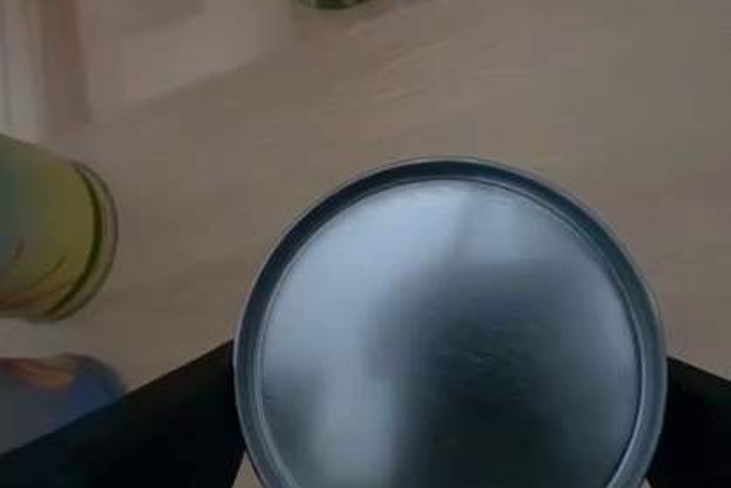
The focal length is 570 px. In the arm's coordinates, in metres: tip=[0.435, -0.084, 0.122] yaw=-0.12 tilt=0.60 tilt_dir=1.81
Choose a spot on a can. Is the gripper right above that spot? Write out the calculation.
Can: pixel (450, 369)
Where the gripper would land: (449, 375)
Gap right in the picture ≈ 0.003 m
Gap up in the picture ≈ 0.000 m
Picture right, in the arm's axes = (cos(yaw), sin(yaw)) = (cos(-0.12), sin(-0.12)) = (0.993, -0.120)
Picture up, in the arm's axes = (-sin(yaw), cos(yaw)) = (0.120, 0.993)
Move = gap right × picture right + gap up × picture up = 0.003 × (0.993, -0.120) + 0.000 × (0.120, 0.993) = (0.003, 0.000) m
New position = tip + move = (0.435, -0.084) + (0.003, 0.000) = (0.438, -0.084) m
Length of the move = √(0.003² + 0.000²) = 0.003 m
Lined up (within 0.02 m)? 0.003 < 0.02, so yes
